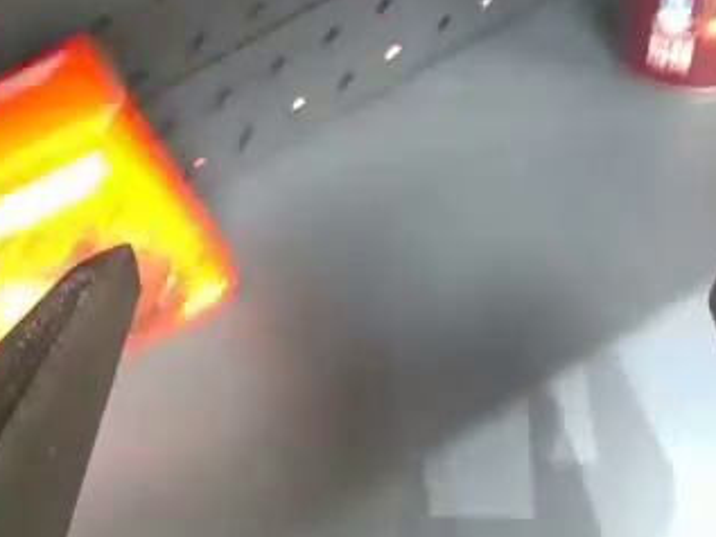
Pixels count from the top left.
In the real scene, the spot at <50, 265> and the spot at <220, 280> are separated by 2.6 inches, point to point.
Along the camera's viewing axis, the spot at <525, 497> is 9.3 inches out.
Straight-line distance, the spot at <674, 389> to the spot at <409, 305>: 3.8 inches.
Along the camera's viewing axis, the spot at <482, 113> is 12.9 inches out.
